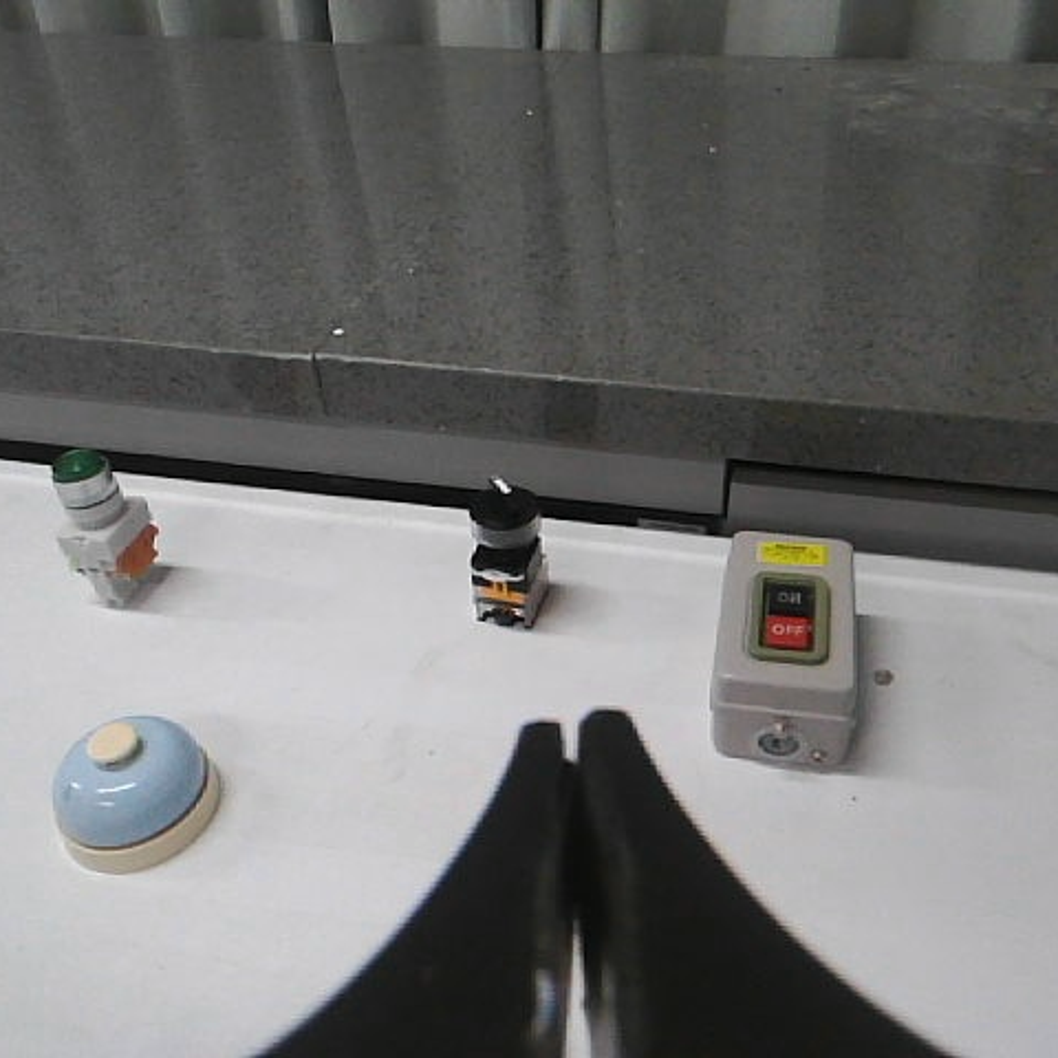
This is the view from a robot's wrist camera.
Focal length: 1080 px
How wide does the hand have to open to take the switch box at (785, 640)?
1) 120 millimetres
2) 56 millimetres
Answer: 2)
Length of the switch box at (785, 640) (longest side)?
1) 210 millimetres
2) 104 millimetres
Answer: 2)
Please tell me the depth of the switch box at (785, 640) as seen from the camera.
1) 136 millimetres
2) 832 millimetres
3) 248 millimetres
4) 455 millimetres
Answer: 4)
